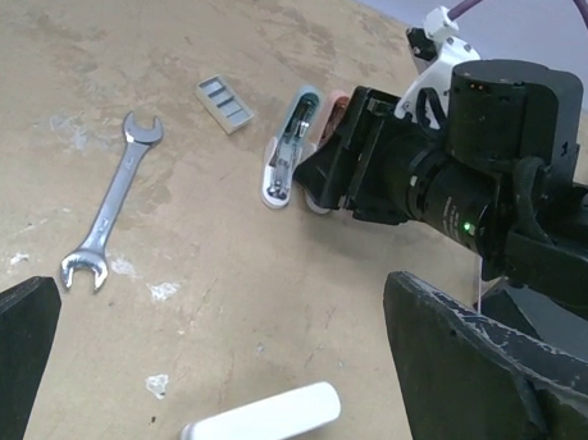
if the hand moves 4.7 inches straight ahead, does it still fall short of the wrench at pixel (141,137)
Answer yes or no.
yes
How far across, left or right, is the wrench at pixel (141,137) from the jaws?
left 3.4 inches
